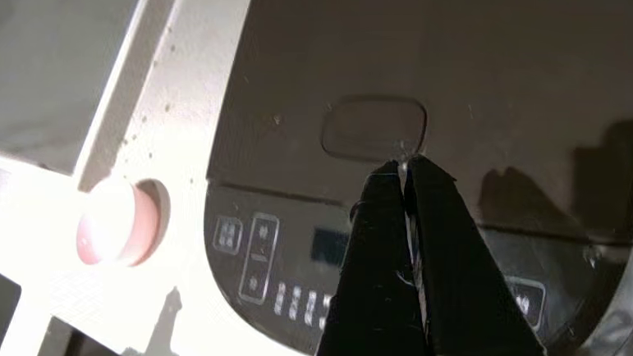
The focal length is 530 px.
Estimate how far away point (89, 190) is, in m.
0.733
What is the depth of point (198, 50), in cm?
69.8
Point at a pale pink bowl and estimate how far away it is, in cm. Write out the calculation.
Position in the image: (119, 220)
Edges: (106, 262), (132, 184)
Size in pixels = sqrt((132 - 106)**2 + (262 - 184)**2) = 82 px
True size ~ 10.9 cm
Distance = focal length * true size / size in pixels = 530 * 10.9 / 82 = 70.5 cm
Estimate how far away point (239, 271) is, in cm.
29.5
